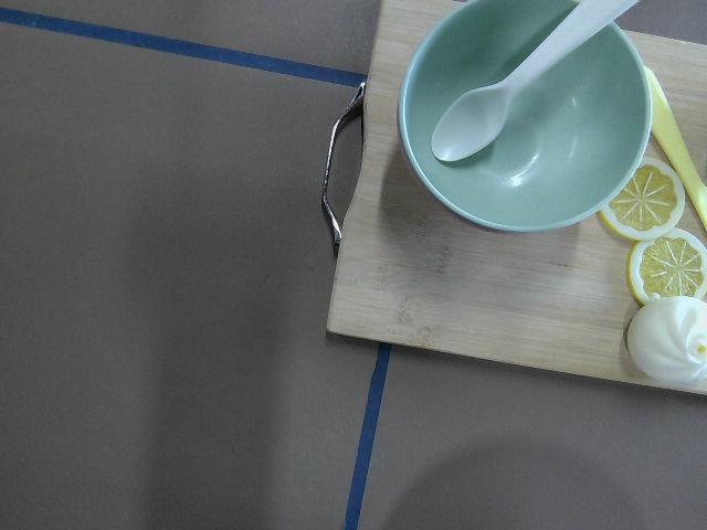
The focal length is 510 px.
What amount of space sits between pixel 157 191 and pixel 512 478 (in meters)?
0.324

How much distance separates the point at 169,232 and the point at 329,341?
13.7cm

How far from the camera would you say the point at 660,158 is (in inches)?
13.86

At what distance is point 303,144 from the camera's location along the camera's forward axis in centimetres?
36.1

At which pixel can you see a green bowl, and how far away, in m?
(526, 122), 0.330 m

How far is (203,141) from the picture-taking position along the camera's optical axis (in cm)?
36.0

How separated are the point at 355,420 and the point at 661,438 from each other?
0.721 feet

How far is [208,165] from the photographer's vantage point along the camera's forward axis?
1.181 feet

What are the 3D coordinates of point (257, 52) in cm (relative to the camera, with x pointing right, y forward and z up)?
(-6.8, 36.0, 14.9)

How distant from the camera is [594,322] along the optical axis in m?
0.355

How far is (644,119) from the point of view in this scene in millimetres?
281

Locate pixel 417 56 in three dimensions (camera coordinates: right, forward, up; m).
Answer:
(0.034, 0.283, 0.115)

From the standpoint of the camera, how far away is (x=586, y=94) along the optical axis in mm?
309

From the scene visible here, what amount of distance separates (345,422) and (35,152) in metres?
0.289

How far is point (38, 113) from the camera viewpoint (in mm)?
358
